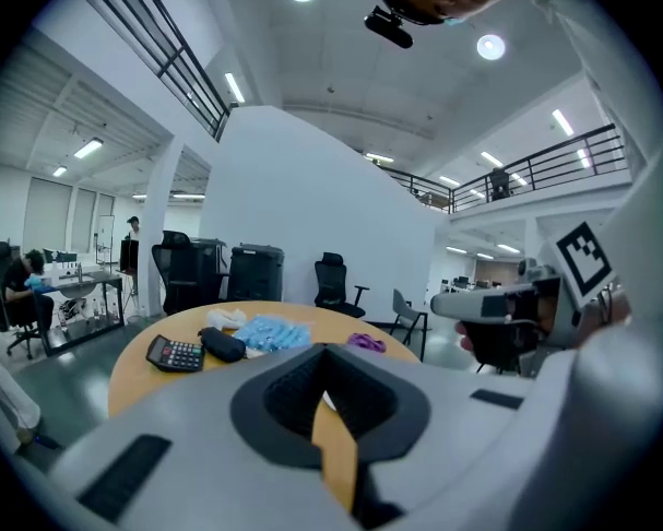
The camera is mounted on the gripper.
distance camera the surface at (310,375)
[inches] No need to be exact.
3
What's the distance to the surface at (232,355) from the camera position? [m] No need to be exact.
0.36
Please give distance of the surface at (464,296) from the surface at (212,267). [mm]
2205
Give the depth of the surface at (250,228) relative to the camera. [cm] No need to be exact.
223
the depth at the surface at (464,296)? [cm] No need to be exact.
13
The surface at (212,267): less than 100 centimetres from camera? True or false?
false
